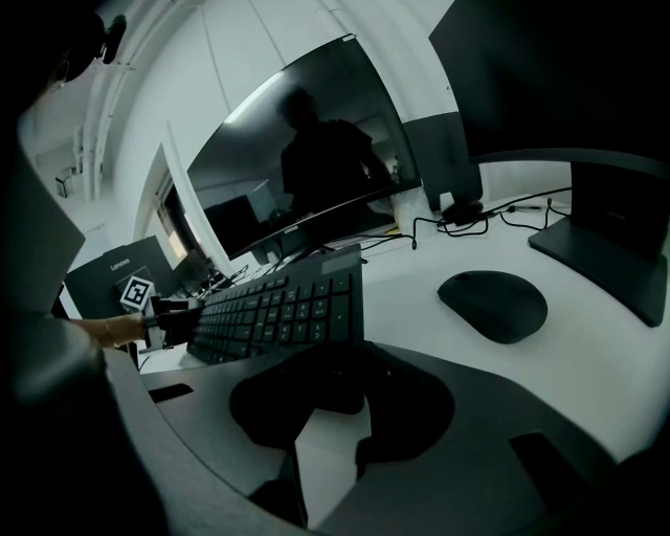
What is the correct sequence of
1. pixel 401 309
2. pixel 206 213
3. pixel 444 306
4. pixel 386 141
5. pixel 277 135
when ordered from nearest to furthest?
pixel 444 306 → pixel 401 309 → pixel 386 141 → pixel 277 135 → pixel 206 213

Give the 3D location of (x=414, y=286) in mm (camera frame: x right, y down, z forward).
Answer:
(99, 27, 203)

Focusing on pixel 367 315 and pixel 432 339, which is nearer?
pixel 432 339

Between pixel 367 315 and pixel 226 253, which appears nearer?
pixel 367 315

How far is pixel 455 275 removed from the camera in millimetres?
162

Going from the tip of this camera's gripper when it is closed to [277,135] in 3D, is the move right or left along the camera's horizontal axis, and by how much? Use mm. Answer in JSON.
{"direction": "left", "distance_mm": 132}

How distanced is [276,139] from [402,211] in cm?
32.0

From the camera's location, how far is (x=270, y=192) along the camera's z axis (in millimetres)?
344

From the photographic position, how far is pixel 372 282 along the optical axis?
25.1 cm

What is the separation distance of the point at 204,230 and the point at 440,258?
1089mm

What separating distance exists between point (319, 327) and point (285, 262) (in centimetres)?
47.5

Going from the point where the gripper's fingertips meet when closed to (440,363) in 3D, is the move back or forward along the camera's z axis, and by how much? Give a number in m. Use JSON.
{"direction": "back", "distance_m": 0.047}

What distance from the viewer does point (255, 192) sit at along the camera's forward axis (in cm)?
35.2

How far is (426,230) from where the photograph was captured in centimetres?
29.6

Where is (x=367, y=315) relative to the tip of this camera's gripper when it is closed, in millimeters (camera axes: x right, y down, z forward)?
(41, 9, 87)

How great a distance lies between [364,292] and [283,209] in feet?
0.920

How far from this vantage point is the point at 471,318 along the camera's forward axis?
115 millimetres

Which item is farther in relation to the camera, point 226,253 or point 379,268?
point 226,253

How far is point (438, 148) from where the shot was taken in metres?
0.293

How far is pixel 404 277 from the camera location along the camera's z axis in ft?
0.741

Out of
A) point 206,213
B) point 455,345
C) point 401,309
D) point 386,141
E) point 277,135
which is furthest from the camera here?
point 206,213

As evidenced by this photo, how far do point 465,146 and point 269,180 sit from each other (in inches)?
19.20

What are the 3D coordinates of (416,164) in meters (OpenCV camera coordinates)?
(0.140, -0.192, 0.249)

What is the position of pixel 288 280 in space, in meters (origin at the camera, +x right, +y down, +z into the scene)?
(-0.050, 0.012, 0.143)

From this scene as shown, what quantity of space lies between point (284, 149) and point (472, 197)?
482 mm

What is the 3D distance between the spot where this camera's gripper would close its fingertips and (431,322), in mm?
107

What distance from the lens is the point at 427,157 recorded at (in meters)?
0.311
